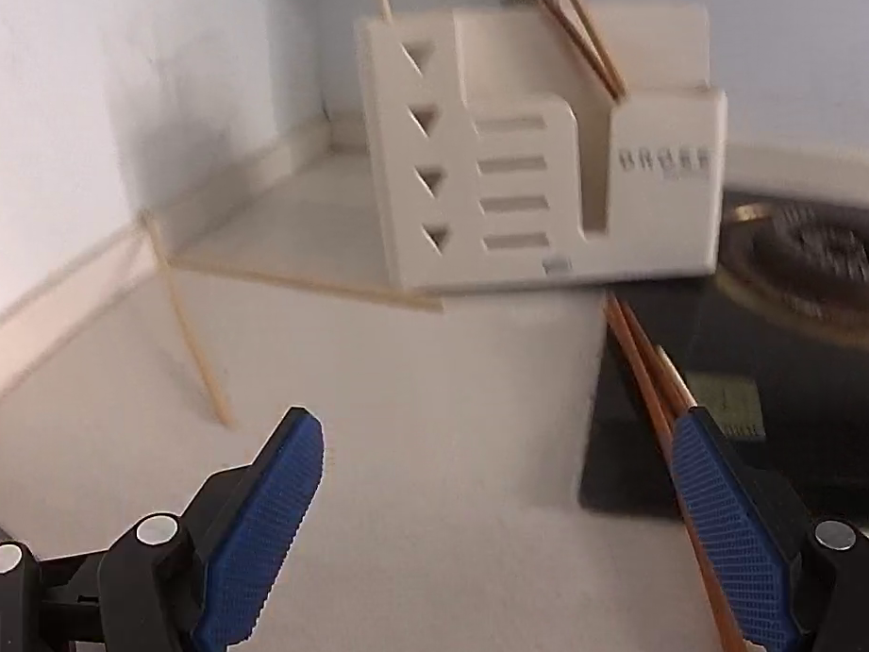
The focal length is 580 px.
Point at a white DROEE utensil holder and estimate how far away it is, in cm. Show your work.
Location: (509, 169)
Edge pixels: (539, 12), (552, 281)
Span in pixels = sqrt((552 - 539)^2 + (281 - 12)^2) = 269 px
Actual span ≈ 16.3 cm
Depth = focal length * actual span / span in pixels = 580 * 16.3 / 269 = 35.1 cm
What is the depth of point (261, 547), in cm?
7.8
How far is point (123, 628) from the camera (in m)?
0.048
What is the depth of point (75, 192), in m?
0.321
